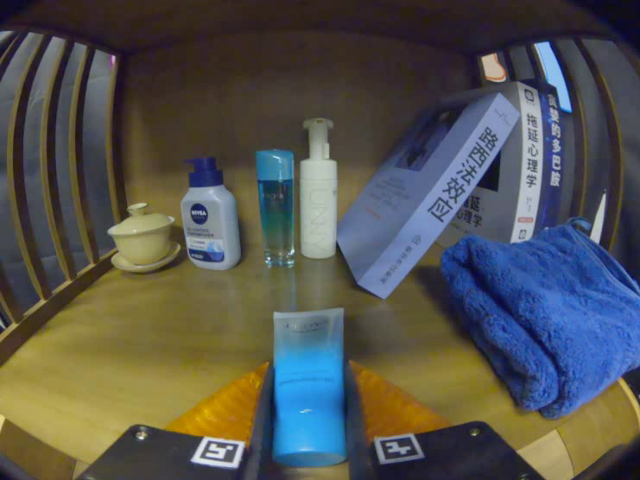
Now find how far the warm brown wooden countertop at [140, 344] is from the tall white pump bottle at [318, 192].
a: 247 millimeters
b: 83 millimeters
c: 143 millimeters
a
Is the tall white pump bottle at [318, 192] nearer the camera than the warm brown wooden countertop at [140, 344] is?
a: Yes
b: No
b
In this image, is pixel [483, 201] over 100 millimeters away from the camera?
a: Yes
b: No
a
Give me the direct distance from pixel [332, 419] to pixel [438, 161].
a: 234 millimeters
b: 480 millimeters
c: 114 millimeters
a
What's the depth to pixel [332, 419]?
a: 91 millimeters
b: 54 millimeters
a
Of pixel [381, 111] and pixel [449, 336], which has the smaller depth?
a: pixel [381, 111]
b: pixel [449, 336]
b
